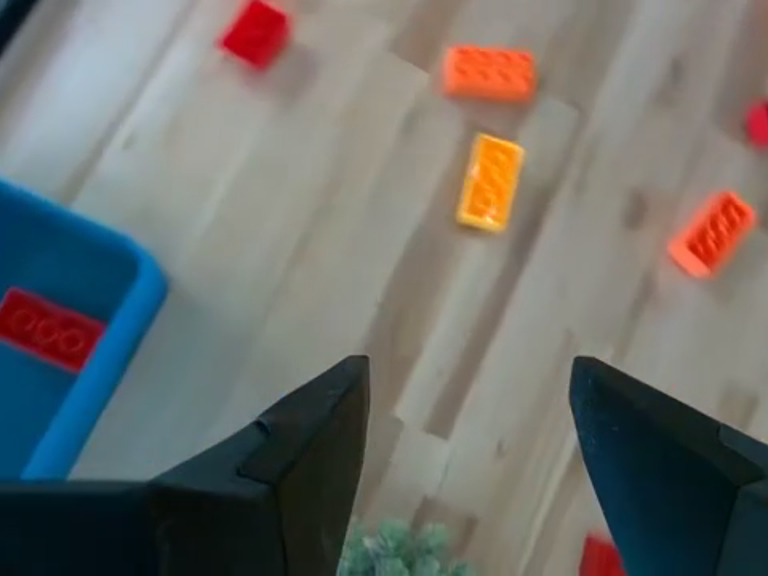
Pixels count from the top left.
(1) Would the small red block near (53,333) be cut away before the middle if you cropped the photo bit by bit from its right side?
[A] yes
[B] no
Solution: B
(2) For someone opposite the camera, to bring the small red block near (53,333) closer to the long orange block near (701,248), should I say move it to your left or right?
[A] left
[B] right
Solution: A
